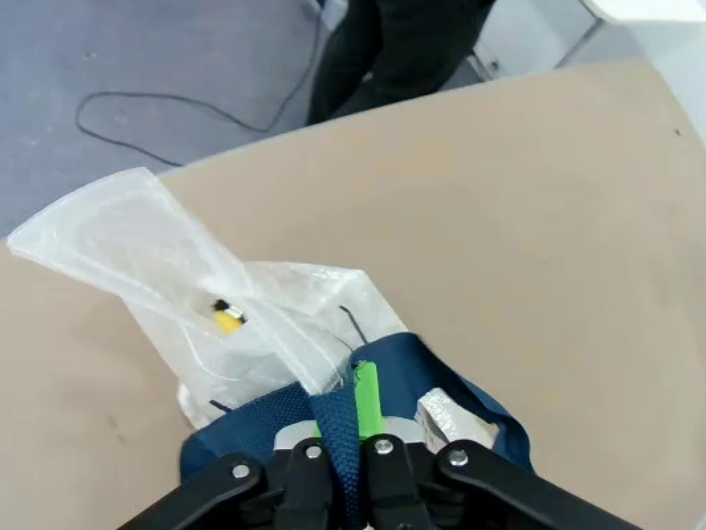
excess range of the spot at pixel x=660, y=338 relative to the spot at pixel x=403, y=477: 0.384 meters
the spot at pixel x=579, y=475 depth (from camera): 0.394 meters
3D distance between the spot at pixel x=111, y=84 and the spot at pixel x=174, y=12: 0.399 meters
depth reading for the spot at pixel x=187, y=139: 1.407 meters
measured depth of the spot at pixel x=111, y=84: 1.398 meters
